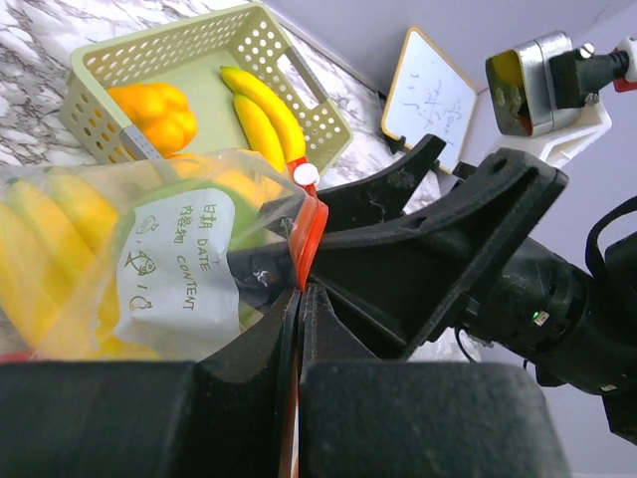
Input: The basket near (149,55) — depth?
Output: 37.2 cm
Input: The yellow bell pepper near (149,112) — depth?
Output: 31.3 cm
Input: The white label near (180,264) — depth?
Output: 14.5 cm
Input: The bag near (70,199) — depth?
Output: 16.7 cm
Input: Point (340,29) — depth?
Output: 72.6 cm
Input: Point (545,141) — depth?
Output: 17.1 cm
